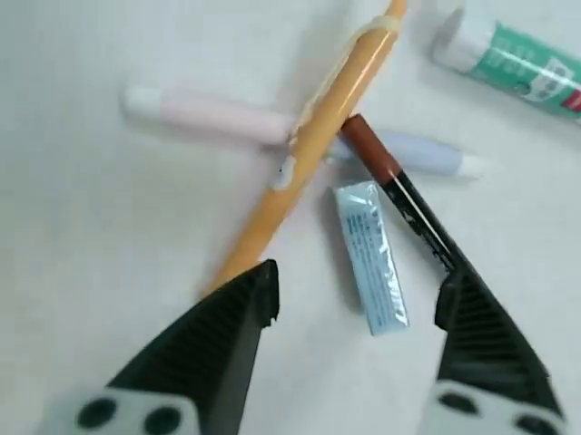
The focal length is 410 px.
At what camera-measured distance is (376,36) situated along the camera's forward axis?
167 mm

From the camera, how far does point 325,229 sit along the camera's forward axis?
0.185m

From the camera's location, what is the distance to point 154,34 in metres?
0.164

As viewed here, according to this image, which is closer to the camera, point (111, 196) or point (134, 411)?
point (134, 411)

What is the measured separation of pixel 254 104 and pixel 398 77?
0.063 m

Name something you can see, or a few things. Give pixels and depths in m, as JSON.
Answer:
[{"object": "brown-capped pen", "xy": [399, 196], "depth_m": 0.177}, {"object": "eraser", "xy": [371, 257], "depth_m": 0.181}, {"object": "orange pen", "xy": [313, 154], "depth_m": 0.170}, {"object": "pink pen", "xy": [213, 116], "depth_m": 0.170}]

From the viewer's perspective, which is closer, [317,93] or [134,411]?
[134,411]

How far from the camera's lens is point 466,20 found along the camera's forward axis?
6.78 inches

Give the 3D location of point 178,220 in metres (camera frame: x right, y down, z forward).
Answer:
(-0.052, 0.001, 0.175)

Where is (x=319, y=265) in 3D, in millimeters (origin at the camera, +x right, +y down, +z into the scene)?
(8, 21, 185)

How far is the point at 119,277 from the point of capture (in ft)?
0.580

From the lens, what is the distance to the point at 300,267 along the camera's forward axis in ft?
0.604

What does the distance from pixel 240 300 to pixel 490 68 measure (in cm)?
14.6

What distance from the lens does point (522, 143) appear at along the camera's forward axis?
18.5cm

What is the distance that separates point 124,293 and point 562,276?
20.2 centimetres

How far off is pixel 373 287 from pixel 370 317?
14 mm

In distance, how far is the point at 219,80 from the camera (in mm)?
169
